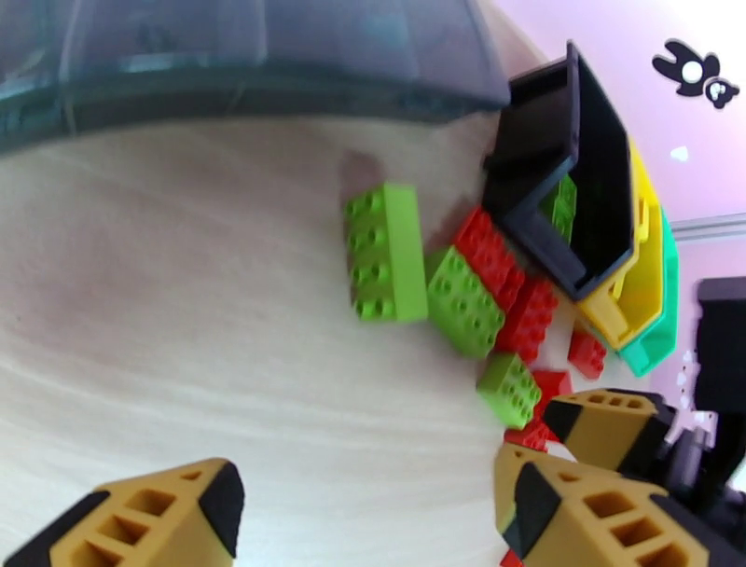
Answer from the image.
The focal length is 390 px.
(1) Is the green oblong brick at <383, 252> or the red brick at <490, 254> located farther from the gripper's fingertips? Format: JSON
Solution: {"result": "red brick"}
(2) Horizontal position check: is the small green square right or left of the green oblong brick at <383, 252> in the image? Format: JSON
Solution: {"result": "right"}
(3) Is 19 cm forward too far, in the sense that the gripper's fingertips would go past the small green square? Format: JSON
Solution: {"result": true}
